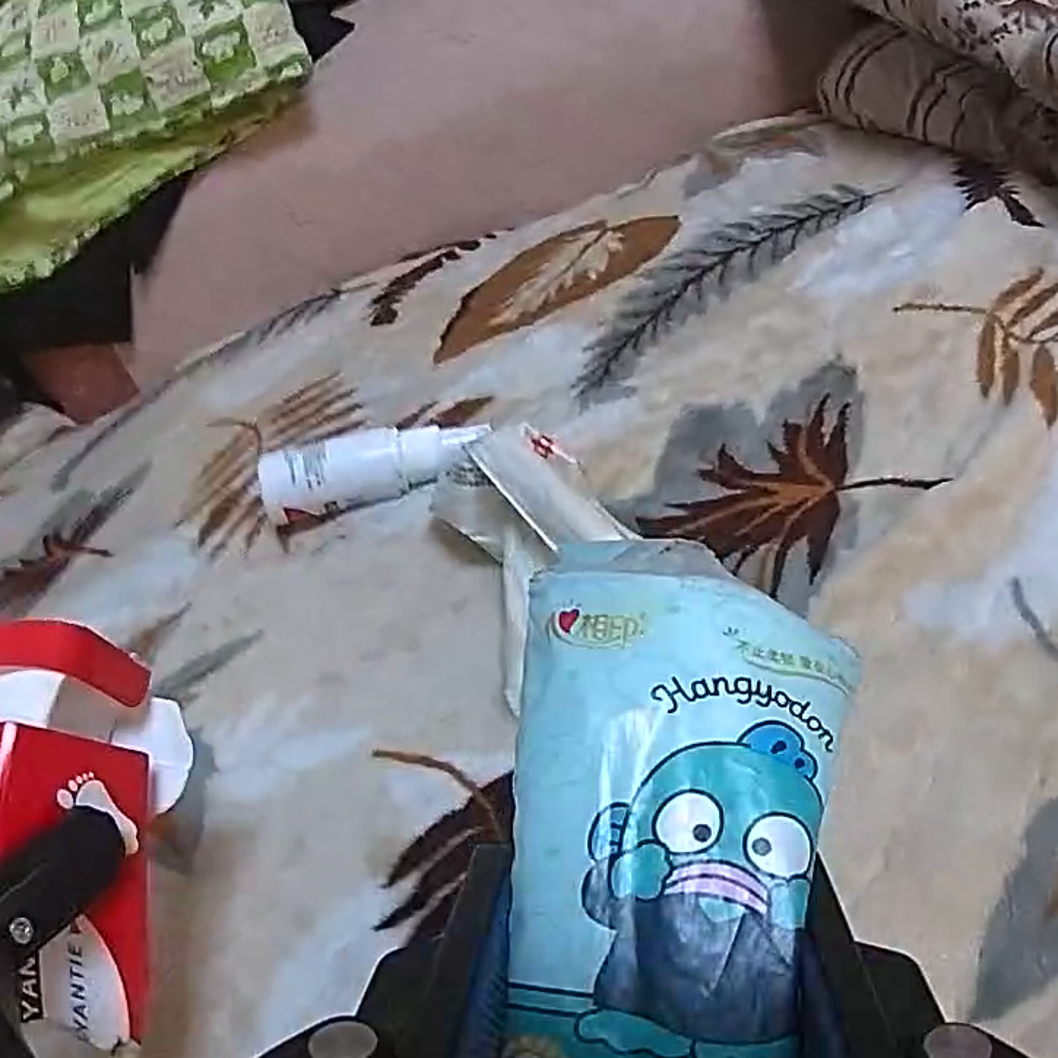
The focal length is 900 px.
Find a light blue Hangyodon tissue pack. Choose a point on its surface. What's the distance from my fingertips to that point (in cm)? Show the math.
Where the fingertips would meet: pixel (647, 888), depth ~ 12.9 cm
Light blue Hangyodon tissue pack: pixel (683, 703), depth ~ 10.7 cm
Forward = object depth - fingertip depth = 10.7 - 12.9 = -2.2 cm
Right of the fingertips ~ 0.4 cm
Down from the fingertips ~ -2.9 cm
Total distance = sqrt(forward**2 + right**2 + down**2) = sqrt((-2.2)**2 + 0.4**2 + (-2.9)**2) = 3.7 cm
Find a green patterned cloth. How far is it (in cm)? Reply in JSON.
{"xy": [98, 31], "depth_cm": 43.7}
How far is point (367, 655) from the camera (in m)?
0.296
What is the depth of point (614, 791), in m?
0.103
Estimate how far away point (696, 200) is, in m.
0.513
